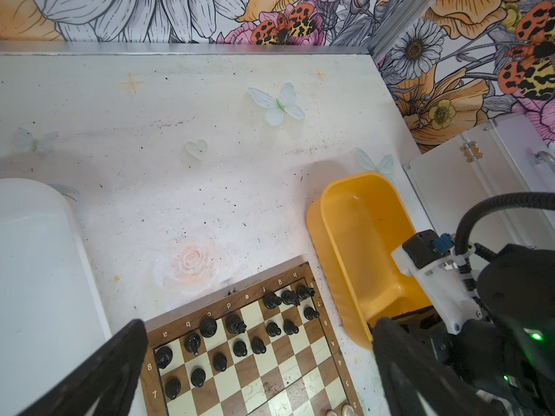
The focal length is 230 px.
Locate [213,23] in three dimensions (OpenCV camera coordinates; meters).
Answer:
(-0.118, -0.317, 0.411)

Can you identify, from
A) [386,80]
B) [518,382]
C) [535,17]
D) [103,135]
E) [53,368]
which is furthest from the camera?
[386,80]

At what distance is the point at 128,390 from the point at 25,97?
0.389 metres

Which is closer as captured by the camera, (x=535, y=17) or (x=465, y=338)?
(x=465, y=338)

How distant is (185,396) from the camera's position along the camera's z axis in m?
0.252

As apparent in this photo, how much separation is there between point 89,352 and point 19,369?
56 millimetres

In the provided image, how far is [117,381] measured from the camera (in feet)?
0.252

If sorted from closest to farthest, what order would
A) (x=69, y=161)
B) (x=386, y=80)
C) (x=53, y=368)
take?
(x=53, y=368) < (x=69, y=161) < (x=386, y=80)

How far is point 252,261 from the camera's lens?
339 millimetres

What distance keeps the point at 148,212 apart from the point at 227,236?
10.9 cm

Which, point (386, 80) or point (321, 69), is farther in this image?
point (386, 80)

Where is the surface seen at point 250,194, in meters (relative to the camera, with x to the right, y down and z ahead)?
(-0.044, -0.021, 0.368)

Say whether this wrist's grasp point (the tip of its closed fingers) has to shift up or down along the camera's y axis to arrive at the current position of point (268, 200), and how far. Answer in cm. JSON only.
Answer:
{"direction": "up", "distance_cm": 6.0}

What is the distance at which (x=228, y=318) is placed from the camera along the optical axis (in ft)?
0.947

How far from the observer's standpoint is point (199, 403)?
0.256 metres

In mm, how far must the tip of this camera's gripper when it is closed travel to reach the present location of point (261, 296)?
230

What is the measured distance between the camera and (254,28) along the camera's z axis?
457 millimetres

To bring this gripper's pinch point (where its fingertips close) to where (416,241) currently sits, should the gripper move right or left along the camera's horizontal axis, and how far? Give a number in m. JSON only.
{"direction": "right", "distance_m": 0.159}

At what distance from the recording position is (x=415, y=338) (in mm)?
247

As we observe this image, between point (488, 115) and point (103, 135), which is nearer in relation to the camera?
point (103, 135)

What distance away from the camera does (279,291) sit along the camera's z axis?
32.8 cm

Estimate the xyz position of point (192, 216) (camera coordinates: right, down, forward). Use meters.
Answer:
(-0.121, 0.011, 0.322)

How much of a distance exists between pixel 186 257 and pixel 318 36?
55.3 centimetres

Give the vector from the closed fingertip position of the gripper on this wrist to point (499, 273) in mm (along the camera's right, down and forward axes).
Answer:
(166, -4, 85)

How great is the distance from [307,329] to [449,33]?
0.658 metres

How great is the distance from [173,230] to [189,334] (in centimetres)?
12.1

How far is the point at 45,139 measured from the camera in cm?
27.4
